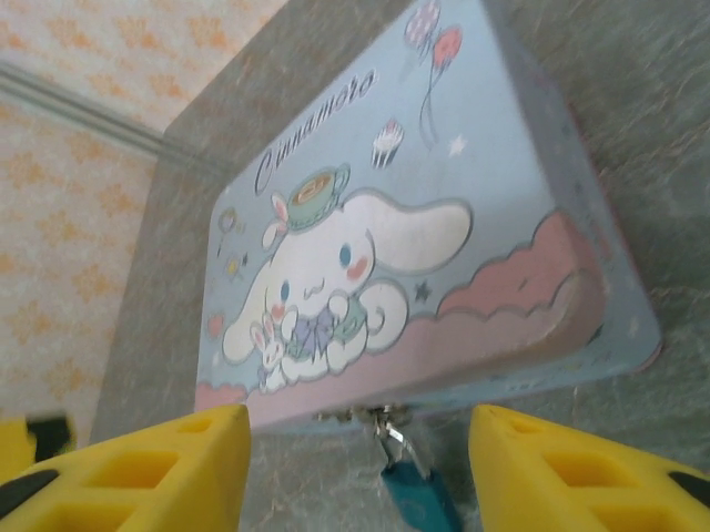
**What is the depth value of the padlock at (419, 501)?**
Approximately 0.158 meters

**Which one's nearer, the spot at (141, 258) or the spot at (355, 379)?**
The spot at (355, 379)

**How much distance separates the camera from the spot at (195, 81)?**
Approximately 0.614 meters

**Camera distance of the spot at (455, 473)?**
Approximately 0.176 meters

